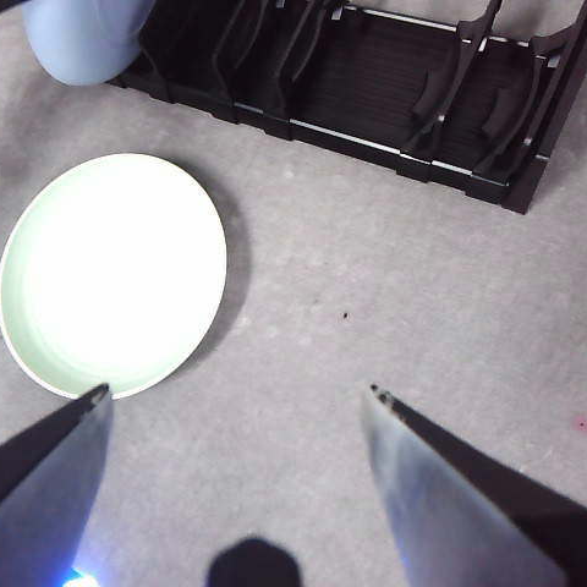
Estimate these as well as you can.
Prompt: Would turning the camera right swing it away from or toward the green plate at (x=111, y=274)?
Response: away from

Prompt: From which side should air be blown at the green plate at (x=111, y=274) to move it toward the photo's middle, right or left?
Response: left

